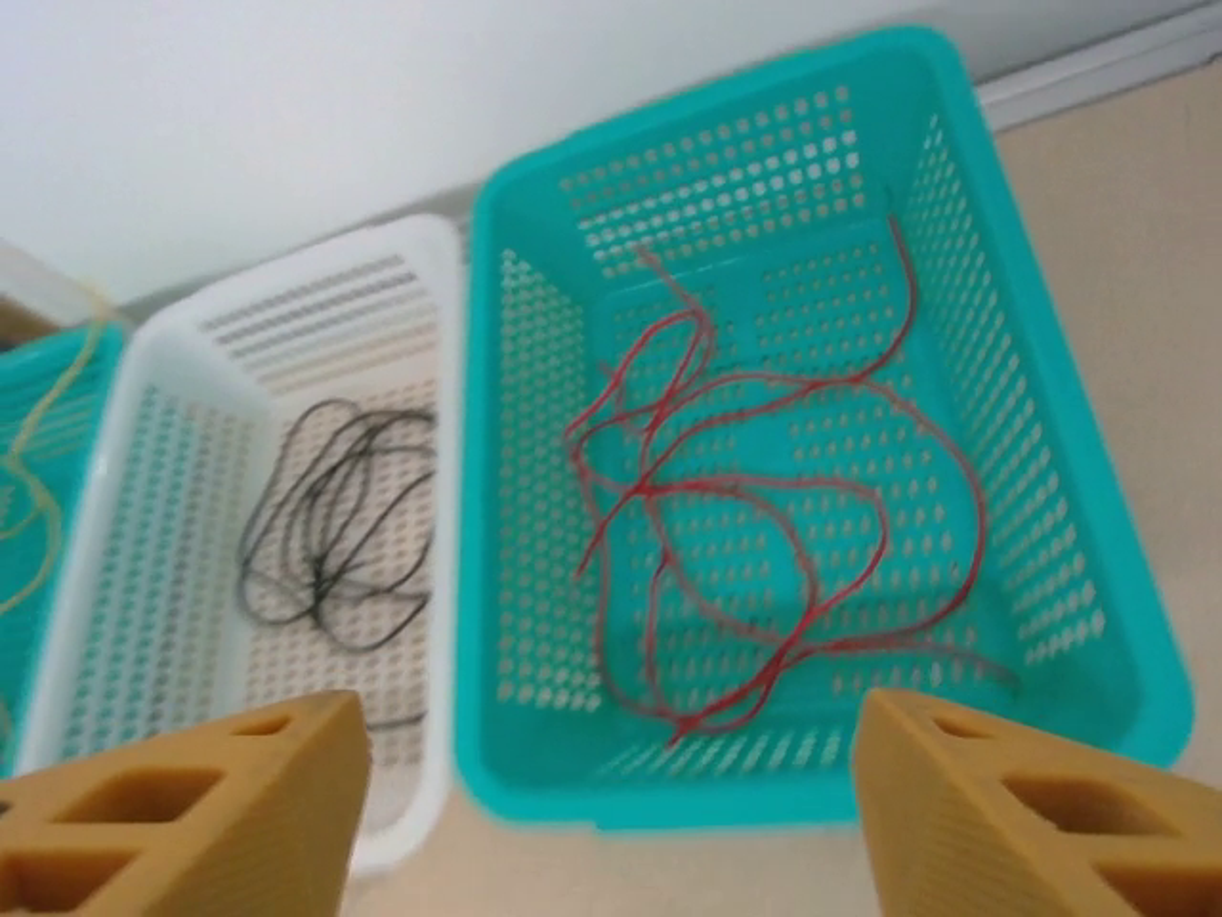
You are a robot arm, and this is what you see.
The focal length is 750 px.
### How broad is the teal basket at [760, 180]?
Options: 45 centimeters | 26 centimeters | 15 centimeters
26 centimeters

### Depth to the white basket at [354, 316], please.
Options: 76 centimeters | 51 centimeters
51 centimeters

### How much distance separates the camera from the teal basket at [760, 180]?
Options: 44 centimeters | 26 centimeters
44 centimeters

